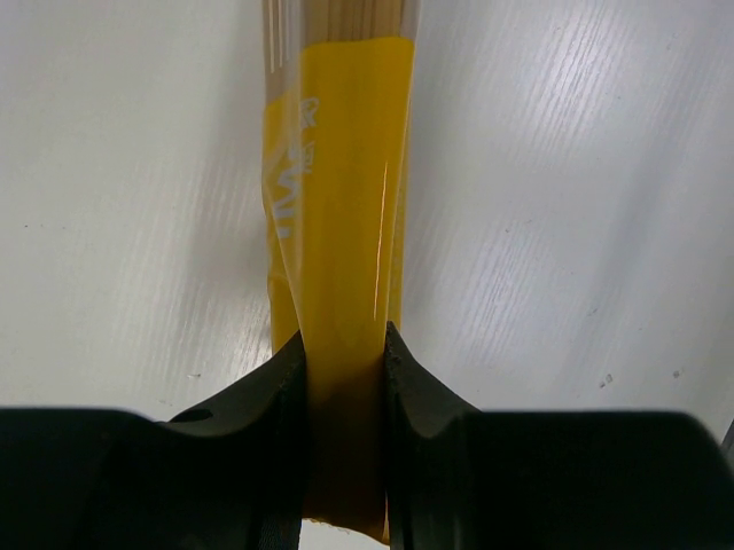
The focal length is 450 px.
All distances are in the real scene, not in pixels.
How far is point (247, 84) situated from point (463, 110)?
0.099 m

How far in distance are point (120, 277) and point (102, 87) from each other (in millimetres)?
84

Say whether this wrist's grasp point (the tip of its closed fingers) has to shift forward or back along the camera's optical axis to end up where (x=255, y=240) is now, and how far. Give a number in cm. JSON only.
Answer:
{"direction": "forward", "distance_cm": 6.2}

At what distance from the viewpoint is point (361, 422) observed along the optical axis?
0.117m

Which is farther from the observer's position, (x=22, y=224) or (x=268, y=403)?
(x=22, y=224)

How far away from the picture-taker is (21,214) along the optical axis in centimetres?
20.0

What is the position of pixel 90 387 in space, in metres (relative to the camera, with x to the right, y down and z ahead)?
(-0.135, 0.053, 0.217)

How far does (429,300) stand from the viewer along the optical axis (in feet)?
0.736

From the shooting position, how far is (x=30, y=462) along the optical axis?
1.28 inches

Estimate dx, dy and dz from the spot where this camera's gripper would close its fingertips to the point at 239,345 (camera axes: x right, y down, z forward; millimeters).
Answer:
(-56, 16, 70)

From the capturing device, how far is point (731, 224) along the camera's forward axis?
23.1 cm

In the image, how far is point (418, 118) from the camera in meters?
0.208

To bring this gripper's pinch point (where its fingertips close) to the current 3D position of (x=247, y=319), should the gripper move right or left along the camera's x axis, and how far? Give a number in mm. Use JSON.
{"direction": "left", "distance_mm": 52}

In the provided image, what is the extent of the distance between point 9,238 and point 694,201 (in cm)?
33.0

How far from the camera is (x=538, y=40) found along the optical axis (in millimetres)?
206

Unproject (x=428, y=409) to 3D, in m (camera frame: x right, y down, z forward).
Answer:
(0.011, 0.023, 0.079)

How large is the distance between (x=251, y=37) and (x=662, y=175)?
0.679 feet

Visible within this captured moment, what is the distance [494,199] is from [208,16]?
0.500ft

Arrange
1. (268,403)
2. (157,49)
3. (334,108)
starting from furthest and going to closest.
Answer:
1. (157,49)
2. (334,108)
3. (268,403)

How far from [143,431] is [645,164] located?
0.250 metres

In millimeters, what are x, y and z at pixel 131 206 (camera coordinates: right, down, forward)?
(-107, -33, 203)

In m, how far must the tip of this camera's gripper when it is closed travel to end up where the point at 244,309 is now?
0.085

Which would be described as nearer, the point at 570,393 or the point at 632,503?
the point at 632,503

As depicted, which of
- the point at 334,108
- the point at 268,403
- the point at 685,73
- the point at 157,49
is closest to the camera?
the point at 268,403

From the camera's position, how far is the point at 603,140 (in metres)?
0.217

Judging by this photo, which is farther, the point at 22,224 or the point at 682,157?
the point at 682,157

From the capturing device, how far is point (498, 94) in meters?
0.209
